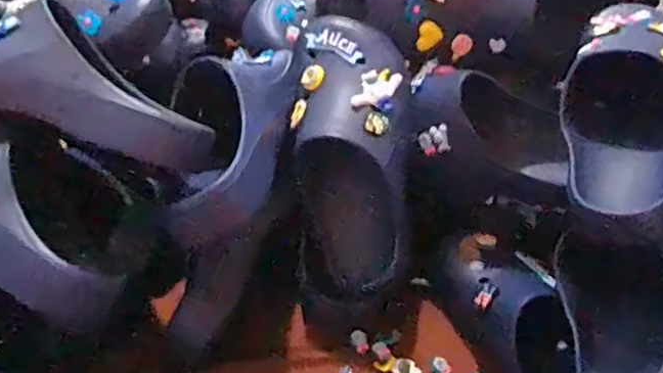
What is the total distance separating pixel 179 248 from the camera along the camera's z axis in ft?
1.963

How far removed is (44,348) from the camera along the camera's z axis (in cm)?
52.9

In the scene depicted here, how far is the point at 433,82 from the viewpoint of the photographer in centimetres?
62.7

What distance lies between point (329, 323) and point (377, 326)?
0.162 feet

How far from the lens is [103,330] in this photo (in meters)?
0.557

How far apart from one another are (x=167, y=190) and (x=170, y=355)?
0.513ft

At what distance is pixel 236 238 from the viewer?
2.033 ft

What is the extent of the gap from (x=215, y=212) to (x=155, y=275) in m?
0.083

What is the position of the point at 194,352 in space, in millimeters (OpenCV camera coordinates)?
(-131, 160, 590)

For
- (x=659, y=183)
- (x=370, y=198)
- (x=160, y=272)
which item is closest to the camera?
(x=659, y=183)

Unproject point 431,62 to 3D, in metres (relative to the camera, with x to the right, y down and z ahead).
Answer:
(0.106, -0.132, 0.654)

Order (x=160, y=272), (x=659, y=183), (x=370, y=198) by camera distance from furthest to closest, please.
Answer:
(x=370, y=198) → (x=160, y=272) → (x=659, y=183)

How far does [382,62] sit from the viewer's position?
600 millimetres

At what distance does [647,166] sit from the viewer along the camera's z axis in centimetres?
49.0

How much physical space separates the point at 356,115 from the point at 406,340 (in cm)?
24.5

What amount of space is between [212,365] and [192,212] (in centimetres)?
15.1

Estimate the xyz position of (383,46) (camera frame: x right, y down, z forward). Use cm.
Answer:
(5.1, -13.9, 60.9)

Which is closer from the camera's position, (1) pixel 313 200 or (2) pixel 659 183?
(2) pixel 659 183

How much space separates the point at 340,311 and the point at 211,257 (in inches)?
5.71

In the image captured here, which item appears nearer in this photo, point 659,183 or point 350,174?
point 659,183

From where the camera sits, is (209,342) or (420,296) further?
(420,296)

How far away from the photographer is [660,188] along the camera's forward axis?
0.472 metres

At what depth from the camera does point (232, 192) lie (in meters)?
0.614
